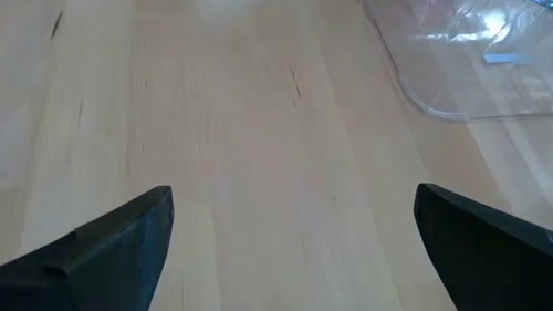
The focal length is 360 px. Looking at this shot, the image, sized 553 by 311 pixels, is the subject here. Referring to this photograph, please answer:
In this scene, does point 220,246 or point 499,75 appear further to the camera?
point 499,75

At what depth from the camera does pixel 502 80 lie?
30.3cm

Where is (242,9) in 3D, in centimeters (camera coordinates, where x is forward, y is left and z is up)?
(28.7, 2.8, 11.9)

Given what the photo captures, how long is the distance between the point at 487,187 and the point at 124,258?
0.243 meters

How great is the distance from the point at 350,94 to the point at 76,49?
0.193 m

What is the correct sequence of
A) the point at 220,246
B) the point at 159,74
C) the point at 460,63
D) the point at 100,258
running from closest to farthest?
the point at 100,258, the point at 220,246, the point at 159,74, the point at 460,63

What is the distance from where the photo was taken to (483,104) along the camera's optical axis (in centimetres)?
28.4

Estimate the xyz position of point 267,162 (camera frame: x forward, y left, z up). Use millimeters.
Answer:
(222, 6, -4)

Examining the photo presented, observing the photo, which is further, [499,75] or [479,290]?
[499,75]

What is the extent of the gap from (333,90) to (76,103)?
17.2 centimetres

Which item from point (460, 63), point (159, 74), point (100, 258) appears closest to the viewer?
point (100, 258)

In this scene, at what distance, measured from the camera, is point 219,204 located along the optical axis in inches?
7.97

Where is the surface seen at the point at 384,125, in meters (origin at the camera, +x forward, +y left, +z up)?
(0.255, -0.076, 0.021)

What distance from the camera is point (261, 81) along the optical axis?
25.3 cm

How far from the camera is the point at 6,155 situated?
0.627ft

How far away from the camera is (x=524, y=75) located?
312 mm

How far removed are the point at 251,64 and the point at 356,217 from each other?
13.0cm

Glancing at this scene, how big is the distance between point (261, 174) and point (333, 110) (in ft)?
0.244

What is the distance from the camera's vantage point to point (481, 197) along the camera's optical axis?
240mm

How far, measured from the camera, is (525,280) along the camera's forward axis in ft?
0.234

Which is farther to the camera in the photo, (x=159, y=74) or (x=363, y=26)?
(x=363, y=26)

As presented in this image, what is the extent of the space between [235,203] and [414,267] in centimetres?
10.8

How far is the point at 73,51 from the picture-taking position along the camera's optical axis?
0.235 metres
